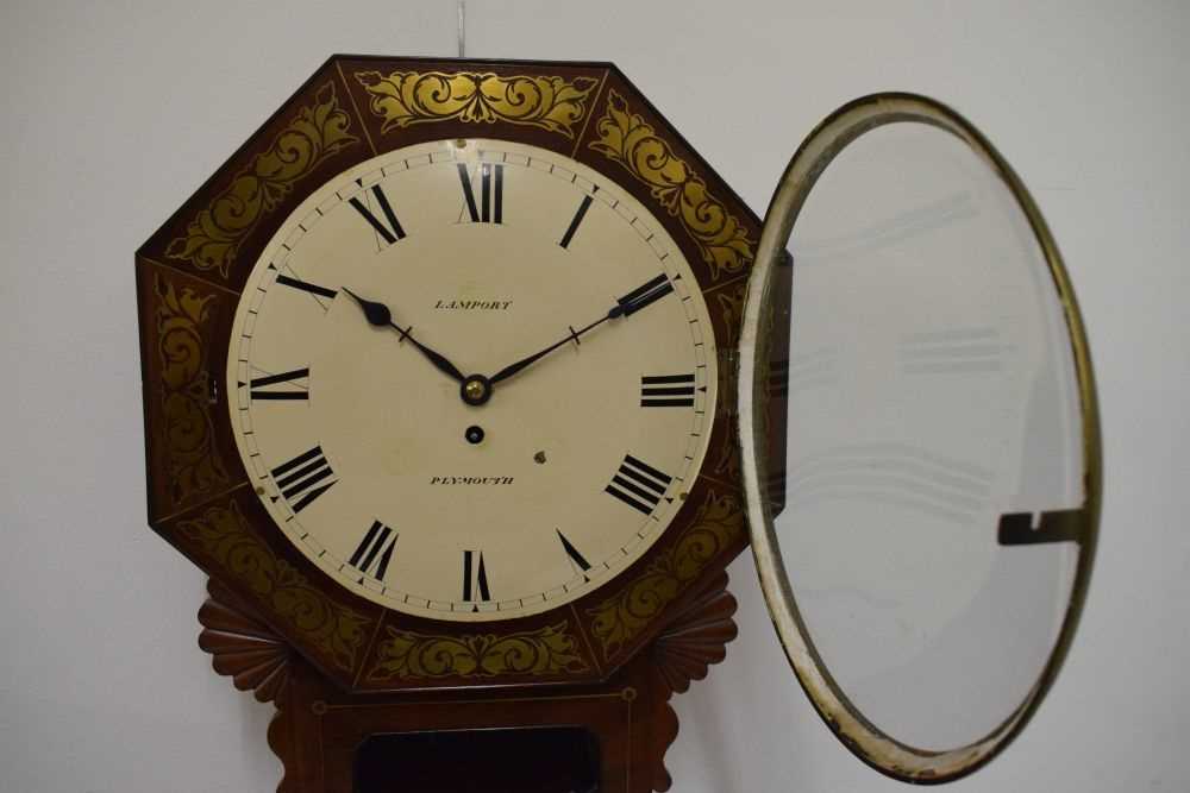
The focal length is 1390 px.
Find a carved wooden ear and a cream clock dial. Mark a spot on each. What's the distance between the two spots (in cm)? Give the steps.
Carved wooden ear: at (244, 646), depth ≈ 89.1 cm
Cream clock dial: at (470, 379), depth ≈ 85.7 cm
Difference in the image plane ≈ 22.6 cm
Depth difference = 89.1 − 85.7 = 3.4 cm
Total distance = √(difference in the image plane² + depth difference²) = √(22.6² + 3.4²) = 22.9 cm
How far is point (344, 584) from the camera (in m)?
0.865
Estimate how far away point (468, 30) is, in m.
1.022
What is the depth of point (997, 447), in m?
0.698
